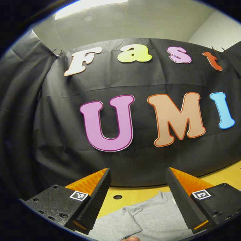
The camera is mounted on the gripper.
Question: how far apart the spot at pixel (78, 161) and the spot at pixel (82, 164)
Give it in millimetres. Number only.
Answer: 30

Question: Which one is more in the foreground, the spot at pixel (144, 110) or the spot at pixel (140, 45)?
Answer: spot at pixel (144, 110)

Question: What's the distance from my viewpoint to the spot at pixel (215, 154)? Give it in millimetres. Number only.
Answer: 424

Question: please estimate depth for the spot at pixel (78, 161)
Give it in millimetres. Number only.
Answer: 575

Question: Camera-to-spot at pixel (75, 142) range? Give it in millimetres. Number only.
Answer: 582

